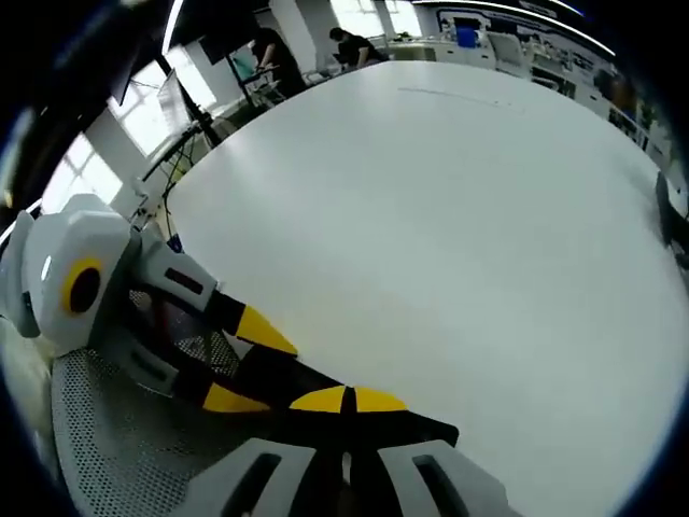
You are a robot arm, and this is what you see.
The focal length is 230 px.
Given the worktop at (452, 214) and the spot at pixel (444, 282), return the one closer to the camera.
spot at pixel (444, 282)
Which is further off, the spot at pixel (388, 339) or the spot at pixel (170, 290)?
spot at pixel (388, 339)
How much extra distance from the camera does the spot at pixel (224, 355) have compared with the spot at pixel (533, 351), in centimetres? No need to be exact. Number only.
6
